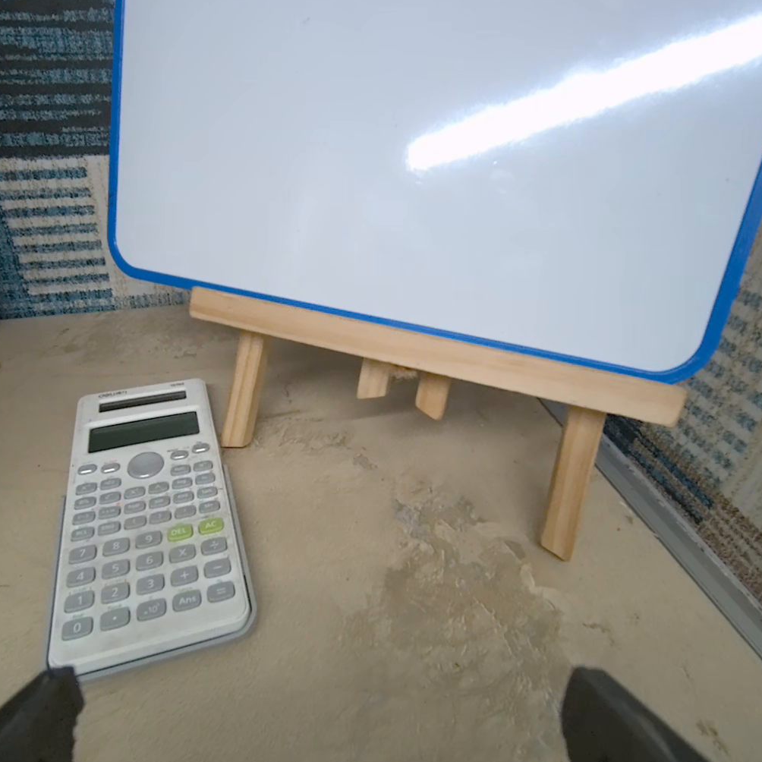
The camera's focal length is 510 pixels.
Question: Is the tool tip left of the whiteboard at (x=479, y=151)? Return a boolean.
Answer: True

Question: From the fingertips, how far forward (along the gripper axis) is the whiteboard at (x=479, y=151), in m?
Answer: 0.18 metres along the approach axis.

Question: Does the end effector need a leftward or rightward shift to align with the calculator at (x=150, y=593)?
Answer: Pretty sure it's left.

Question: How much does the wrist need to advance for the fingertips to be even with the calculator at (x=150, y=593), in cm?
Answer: It's 10 centimetres.

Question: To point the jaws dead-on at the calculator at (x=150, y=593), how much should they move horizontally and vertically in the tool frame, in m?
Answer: Move 0.07 metres left and 0.07 metres down.

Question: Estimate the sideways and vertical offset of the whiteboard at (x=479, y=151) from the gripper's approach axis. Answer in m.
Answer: Go 0.06 metres right and 0.08 metres up.

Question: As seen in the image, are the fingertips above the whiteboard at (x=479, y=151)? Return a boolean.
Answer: False.

